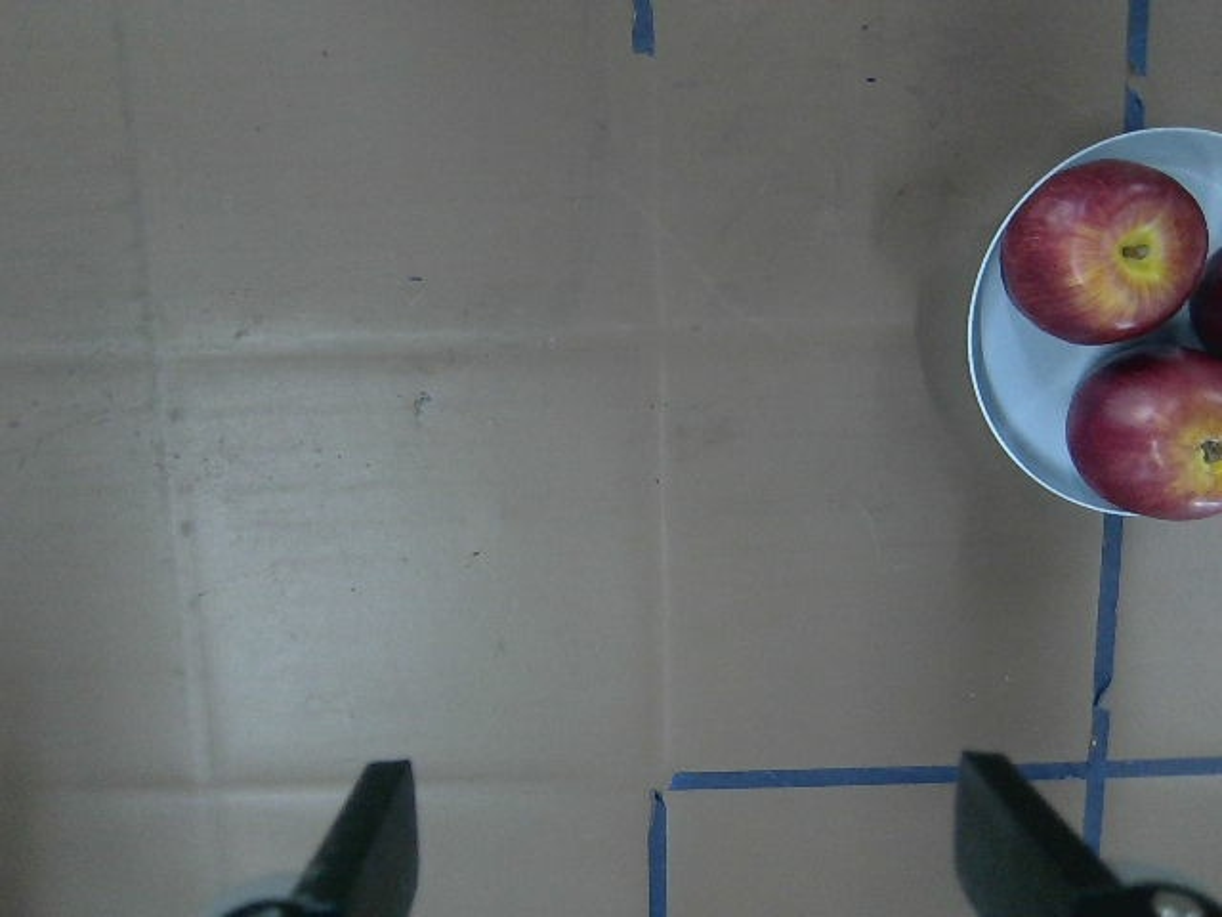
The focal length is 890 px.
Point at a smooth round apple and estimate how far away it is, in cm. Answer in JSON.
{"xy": [1104, 247], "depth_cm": 36.4}
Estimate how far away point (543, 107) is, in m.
0.423
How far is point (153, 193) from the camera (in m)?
0.430
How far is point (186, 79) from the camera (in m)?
0.421
